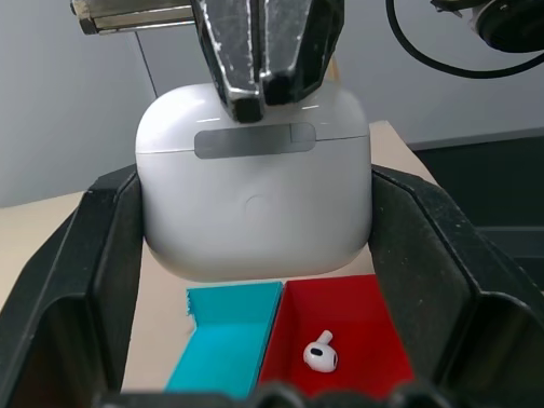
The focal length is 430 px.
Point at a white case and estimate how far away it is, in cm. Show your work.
Pixel: (236, 213)
Opposite edges: (141, 185), (370, 176)
Apparent size = √((370 - 141)² + (185 - 176)²) = 229 px
Real size ≈ 4.8 cm
Distance = focal length × real size / apparent size = 430 × 4.8 / 229 = 9.0 cm
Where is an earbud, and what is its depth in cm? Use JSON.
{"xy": [321, 356], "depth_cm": 23.1}
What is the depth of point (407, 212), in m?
0.078
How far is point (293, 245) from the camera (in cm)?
8.6
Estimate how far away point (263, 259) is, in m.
0.087
